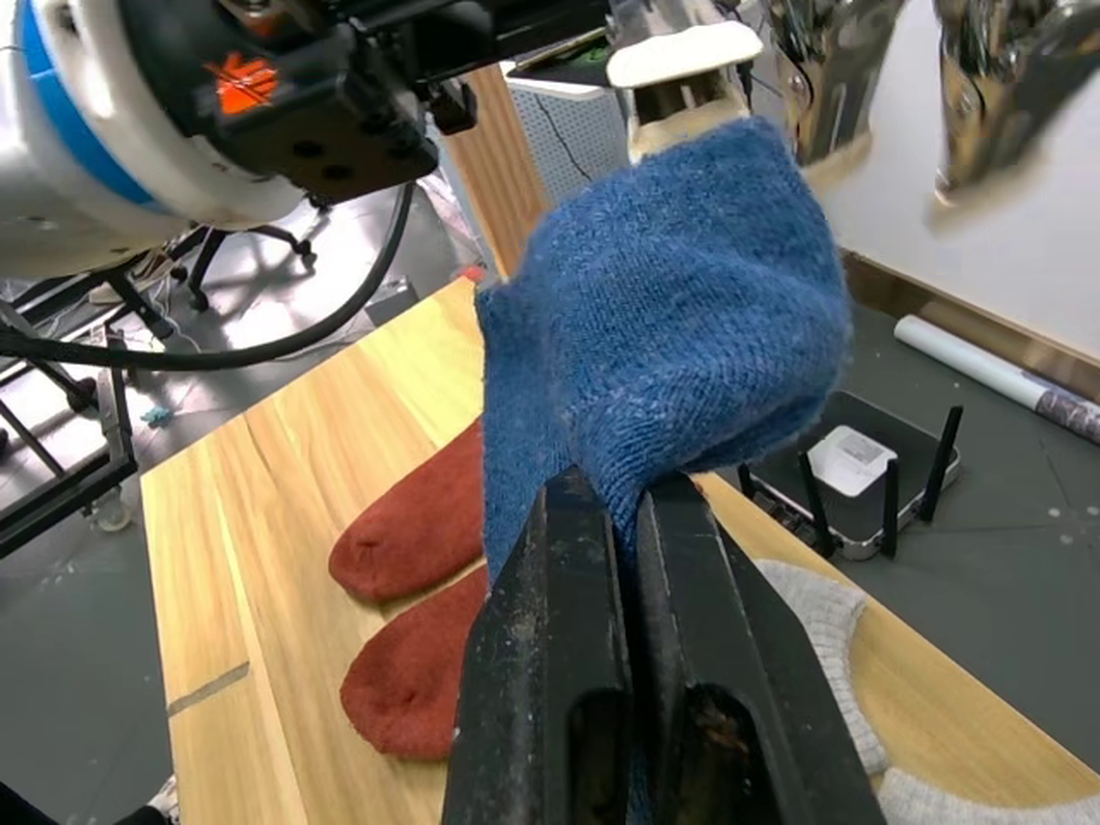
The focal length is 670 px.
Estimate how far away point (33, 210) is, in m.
0.14
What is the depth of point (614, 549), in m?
0.07
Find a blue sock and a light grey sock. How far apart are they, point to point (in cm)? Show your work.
Blue sock: at (666, 336), depth ≈ 9.4 cm
Light grey sock: at (827, 605), depth ≈ 27.5 cm
Gap across the image ≈ 13.5 cm
Depth gap = 27.5 - 9.4 = 18.1 cm
Total distance = sqrt(gap across the image^2 + depth gap^2) = sqrt(13.5^2 + 18.1^2) = 22.6 cm
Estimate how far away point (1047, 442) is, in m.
0.99
